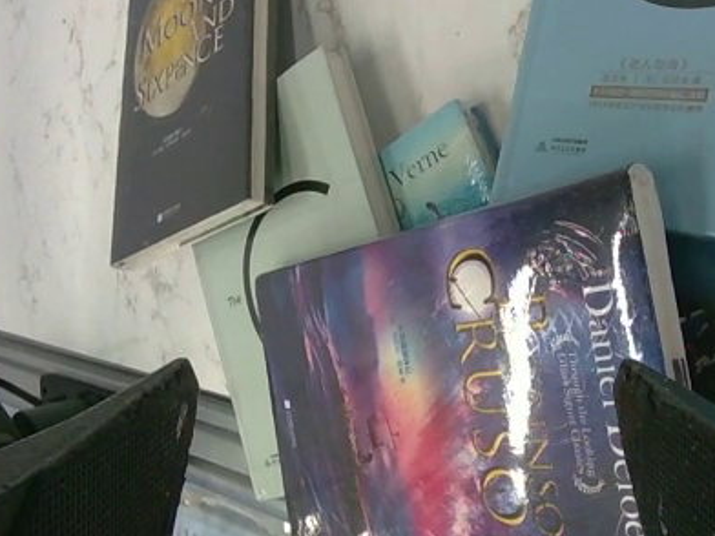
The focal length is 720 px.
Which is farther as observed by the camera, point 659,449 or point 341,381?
point 341,381

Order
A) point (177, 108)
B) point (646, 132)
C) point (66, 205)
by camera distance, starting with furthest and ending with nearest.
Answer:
point (66, 205), point (177, 108), point (646, 132)

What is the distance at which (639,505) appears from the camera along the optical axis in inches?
5.07

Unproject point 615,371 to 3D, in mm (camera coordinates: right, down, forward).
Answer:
(84, 34, 226)

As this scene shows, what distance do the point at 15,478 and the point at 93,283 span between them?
0.575 meters

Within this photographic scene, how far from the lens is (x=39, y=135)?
2.203ft

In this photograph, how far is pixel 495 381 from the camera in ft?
0.860

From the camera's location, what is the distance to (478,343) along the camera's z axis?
0.267 metres

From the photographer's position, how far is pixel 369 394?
31.5cm

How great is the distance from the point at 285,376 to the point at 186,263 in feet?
0.660

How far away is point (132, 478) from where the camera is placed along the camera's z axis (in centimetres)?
11.7

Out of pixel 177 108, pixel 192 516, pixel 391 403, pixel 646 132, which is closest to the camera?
pixel 646 132

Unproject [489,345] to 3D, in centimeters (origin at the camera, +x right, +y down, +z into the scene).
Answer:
(5.0, 2.9, 26.3)

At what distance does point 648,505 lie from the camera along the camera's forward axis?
0.124 metres

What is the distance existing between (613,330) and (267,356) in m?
0.199

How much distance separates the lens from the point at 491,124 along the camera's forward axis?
1.137 ft

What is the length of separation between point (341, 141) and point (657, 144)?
16.0 cm

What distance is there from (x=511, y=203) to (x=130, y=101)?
314 mm

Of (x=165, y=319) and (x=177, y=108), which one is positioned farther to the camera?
(x=165, y=319)

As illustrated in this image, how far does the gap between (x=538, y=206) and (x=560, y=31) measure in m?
0.079

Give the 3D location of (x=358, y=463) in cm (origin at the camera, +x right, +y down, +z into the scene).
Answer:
(0.1, 8.9, 32.3)

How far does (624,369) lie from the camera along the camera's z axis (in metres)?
0.139

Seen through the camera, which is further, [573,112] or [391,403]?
[391,403]
